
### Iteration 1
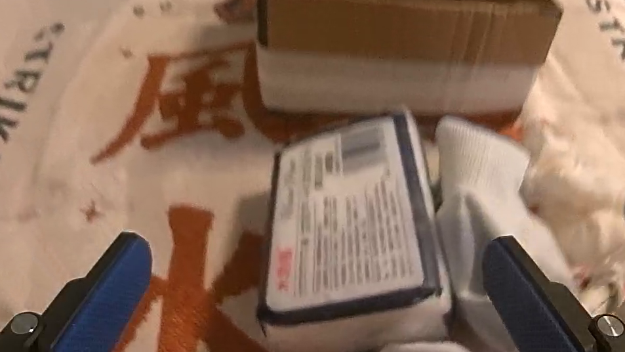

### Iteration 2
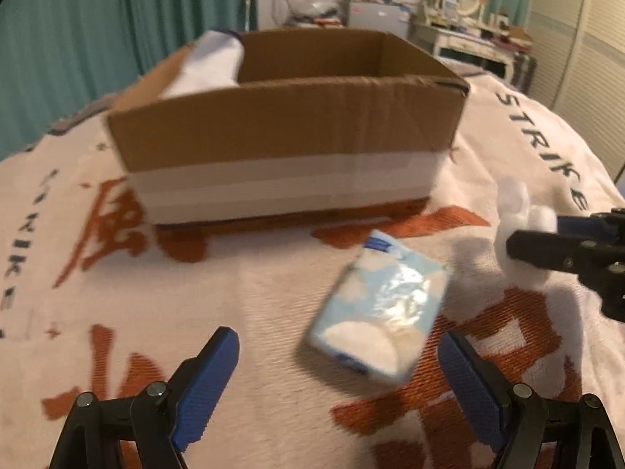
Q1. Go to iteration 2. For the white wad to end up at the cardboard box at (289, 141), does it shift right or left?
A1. Left

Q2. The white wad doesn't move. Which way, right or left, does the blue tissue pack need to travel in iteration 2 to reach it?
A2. Right

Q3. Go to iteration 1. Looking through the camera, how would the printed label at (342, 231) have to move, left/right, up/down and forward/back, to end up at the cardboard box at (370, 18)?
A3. 0.9 inches to the right, 4.3 inches up and 2.7 inches forward

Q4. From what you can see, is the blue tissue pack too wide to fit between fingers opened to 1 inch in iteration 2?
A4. Yes

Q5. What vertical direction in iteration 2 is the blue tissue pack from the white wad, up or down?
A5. Down

